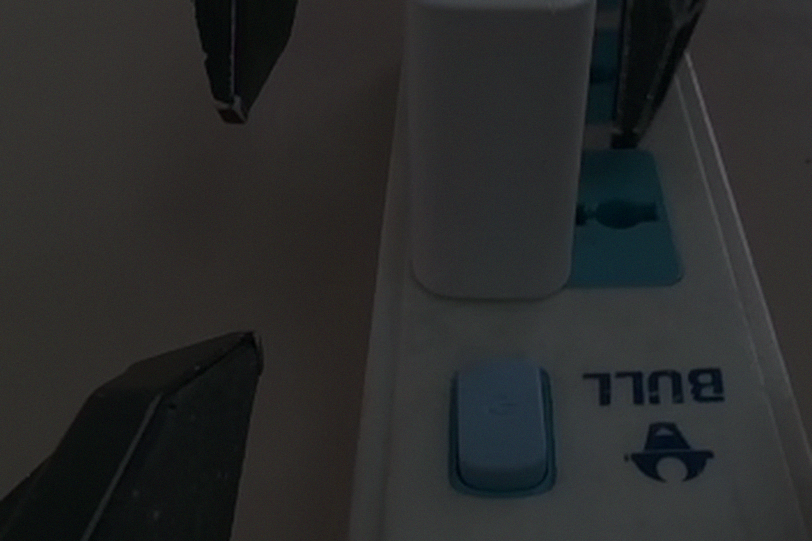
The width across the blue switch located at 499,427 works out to 13 millimetres.
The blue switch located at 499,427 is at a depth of 110 millimetres.
